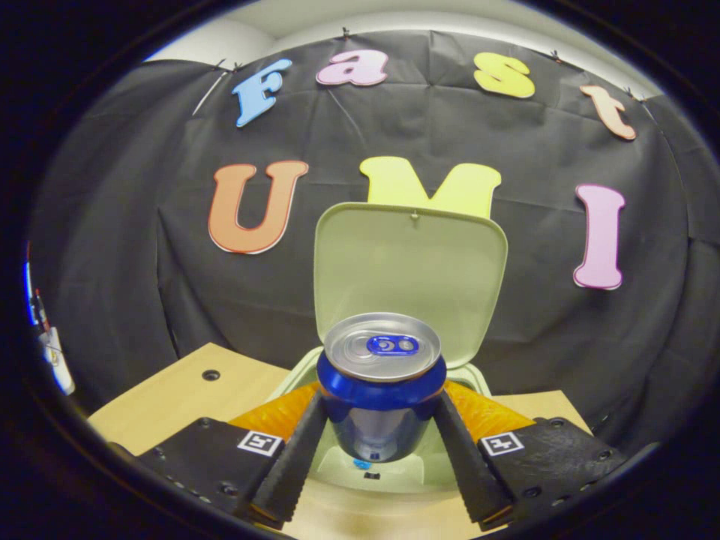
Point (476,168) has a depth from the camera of 0.487 m.
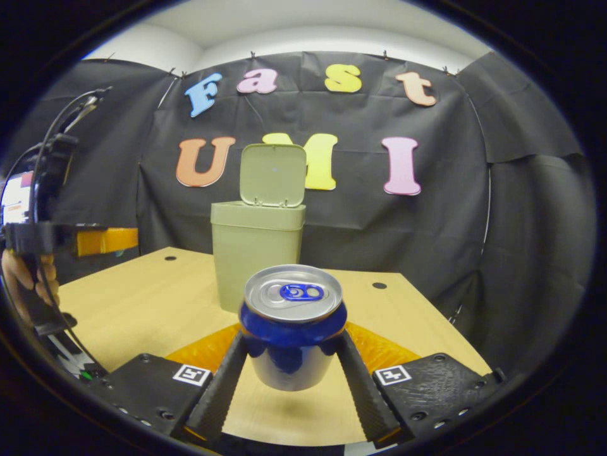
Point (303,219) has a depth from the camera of 0.470 m.
